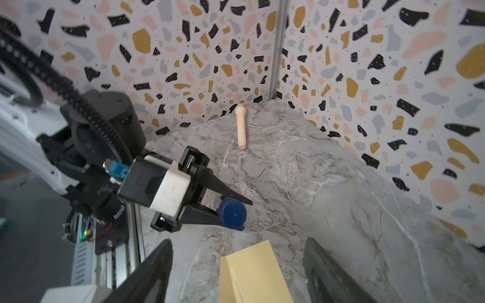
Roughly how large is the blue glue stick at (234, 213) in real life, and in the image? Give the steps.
Real span ≈ 2.9 cm
Opposite edges: (218, 209), (246, 217)
Span in the image = √((246 - 218)² + (217 - 209)²) = 29 px
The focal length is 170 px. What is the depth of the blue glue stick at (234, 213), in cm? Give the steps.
Distance = focal length × real span / span in the image = 170 × 2.9 / 29 = 17.0 cm
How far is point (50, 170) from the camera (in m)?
0.325
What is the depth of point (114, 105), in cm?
18.8
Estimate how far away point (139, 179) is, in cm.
13.0
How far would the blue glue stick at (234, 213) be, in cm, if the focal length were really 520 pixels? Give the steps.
Distance = focal length × real span / span in the image = 520 × 2.9 / 29 = 52.0 cm
